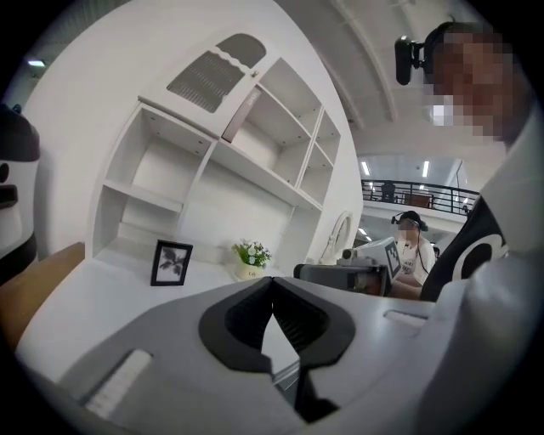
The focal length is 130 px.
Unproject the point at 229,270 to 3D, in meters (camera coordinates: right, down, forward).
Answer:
(-0.226, 0.293, 0.641)

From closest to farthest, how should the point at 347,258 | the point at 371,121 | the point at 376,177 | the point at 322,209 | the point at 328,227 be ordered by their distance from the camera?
the point at 347,258, the point at 322,209, the point at 328,227, the point at 371,121, the point at 376,177

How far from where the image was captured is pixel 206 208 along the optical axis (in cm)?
62.5

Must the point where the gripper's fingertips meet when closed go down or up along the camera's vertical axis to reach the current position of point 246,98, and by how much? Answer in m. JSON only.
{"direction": "up", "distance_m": 0.507}

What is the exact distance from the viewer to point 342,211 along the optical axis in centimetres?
165.7

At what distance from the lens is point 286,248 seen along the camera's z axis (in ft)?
3.054

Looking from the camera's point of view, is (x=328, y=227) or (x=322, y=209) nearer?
(x=322, y=209)

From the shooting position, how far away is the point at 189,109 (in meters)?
0.280

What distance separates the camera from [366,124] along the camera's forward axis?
3.696m

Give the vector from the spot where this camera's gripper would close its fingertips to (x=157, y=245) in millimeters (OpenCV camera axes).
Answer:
(-336, 32, 182)

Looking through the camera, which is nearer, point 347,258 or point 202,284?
point 347,258

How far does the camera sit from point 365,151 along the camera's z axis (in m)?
4.171

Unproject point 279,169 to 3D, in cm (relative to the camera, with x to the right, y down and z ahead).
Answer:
(4.6, -29.3, 77.2)

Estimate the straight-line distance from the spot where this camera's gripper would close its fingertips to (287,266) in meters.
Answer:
0.826

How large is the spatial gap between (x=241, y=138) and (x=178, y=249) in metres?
0.643

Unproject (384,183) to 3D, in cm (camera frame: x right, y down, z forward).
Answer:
(460.4, -136.2, 416.3)

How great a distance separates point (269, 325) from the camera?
0.347 meters

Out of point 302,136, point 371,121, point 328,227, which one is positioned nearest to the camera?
point 302,136

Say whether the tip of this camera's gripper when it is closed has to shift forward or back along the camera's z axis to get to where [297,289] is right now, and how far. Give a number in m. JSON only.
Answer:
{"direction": "back", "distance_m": 0.028}

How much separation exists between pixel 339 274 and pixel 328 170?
88.7 centimetres

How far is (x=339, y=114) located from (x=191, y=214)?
2061mm

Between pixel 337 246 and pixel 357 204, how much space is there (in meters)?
0.992

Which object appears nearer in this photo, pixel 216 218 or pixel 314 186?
pixel 216 218

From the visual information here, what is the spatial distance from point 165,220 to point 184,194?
0.151 metres

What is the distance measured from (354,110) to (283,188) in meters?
5.577

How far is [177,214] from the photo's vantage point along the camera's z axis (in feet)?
1.746

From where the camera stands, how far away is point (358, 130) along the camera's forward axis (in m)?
4.129
